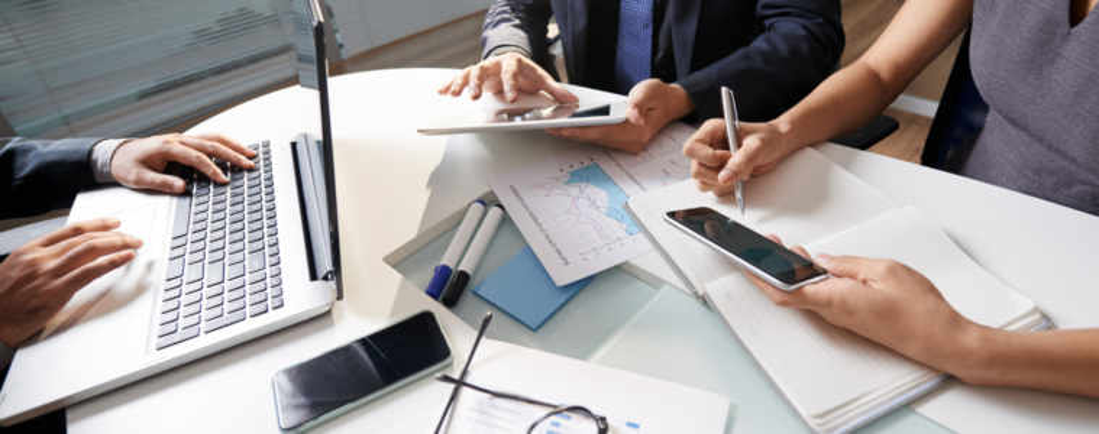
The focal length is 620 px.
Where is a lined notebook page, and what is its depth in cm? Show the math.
Location: (840, 352)
Edge pixels: (753, 355), (982, 268)
Size in the image = sqrt((982 - 753)^2 + (355 - 268)^2) = 245 px
Real size: about 19.0 cm
Distance from the camera = focal length * real size / size in the image = 620 * 19.0 / 245 = 48.1 cm
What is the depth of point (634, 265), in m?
0.559
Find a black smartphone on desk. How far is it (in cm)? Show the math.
Location: (747, 248)
Edge pixels: (668, 211), (821, 279)
Size in the image = sqrt((821 - 668)^2 + (279 - 211)^2) = 167 px
Real size: about 13.8 cm
Distance from the camera = focal length * real size / size in the image = 620 * 13.8 / 167 = 51.2 cm
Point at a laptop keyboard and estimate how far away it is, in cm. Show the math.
Location: (222, 253)
Edge pixels: (193, 337), (262, 142)
Size in the image = sqrt((262 - 193)^2 + (337 - 142)^2) = 207 px
Real size: about 19.2 cm
Distance from the camera = focal length * real size / size in the image = 620 * 19.2 / 207 = 57.5 cm
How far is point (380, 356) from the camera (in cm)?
47.8
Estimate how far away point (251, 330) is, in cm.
49.5
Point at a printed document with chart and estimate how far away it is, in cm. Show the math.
Location: (588, 203)
Edge pixels: (523, 236), (692, 130)
Size in the image = sqrt((692 - 523)^2 + (236 - 130)^2) = 199 px
Real size: about 20.6 cm
Distance from the camera = focal length * real size / size in the image = 620 * 20.6 / 199 = 64.2 cm
